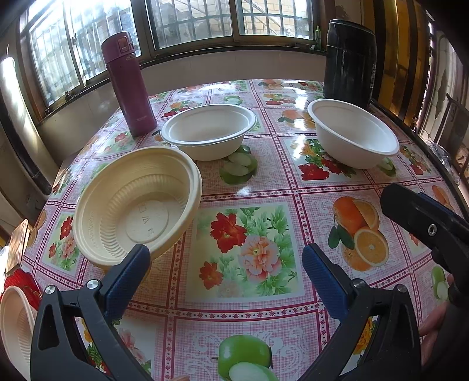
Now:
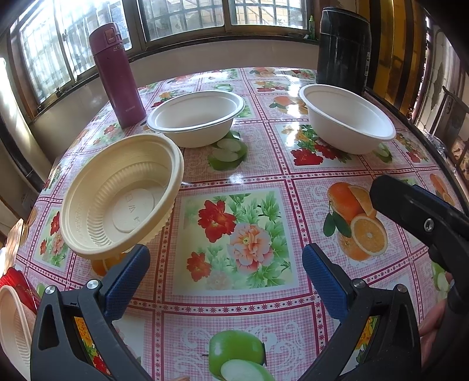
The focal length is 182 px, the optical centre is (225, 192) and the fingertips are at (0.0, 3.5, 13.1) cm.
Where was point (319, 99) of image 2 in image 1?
[326, 114]
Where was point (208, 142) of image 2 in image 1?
[221, 156]
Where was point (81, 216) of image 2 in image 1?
[94, 224]
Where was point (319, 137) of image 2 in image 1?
[325, 152]
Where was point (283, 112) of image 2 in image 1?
[292, 127]
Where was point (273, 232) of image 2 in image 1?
[281, 244]
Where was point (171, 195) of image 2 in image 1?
[193, 209]
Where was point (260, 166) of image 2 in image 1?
[270, 180]
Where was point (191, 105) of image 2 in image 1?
[203, 118]
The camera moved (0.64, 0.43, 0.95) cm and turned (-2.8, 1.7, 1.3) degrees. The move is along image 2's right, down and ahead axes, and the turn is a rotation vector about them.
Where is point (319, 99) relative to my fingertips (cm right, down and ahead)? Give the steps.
In image 1: (326, 114)
Lens distortion: too large to triangulate
Estimated depth: about 22.9 cm
Right of the camera: about 14.8 cm
Down from the camera: about -14.7 cm
From the fingertips = (right, down, depth) - fingertips = (14.8, -14.7, 22.9) - (0.0, 3.5, 13.1) = (14.8, -18.2, 9.8) cm
Would the fingertips close on that exact spot? no
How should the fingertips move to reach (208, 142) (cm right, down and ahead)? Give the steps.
In image 1: (221, 156)
Lens distortion: small
With the camera's turn undone = (221, 156) rotated by (2.8, -1.7, -1.3) degrees = (215, 147)
Parallax in x = 215 - 208 = 7 px, too small to triangulate
Estimated depth: about 21.7 cm
Right of the camera = (x - centre x) * depth / focal length = (208 - 225) * 21.7 / 182 = -2.0 cm
Down from the camera = (y - centre y) * depth / focal length = (142 - 192) * 21.7 / 182 = -6.0 cm
From the fingertips = (right, down, depth) - fingertips = (-2.0, -6.0, 21.7) - (0.0, 3.5, 13.1) = (-2.0, -9.5, 8.6) cm
Would the fingertips close on that exact spot? no
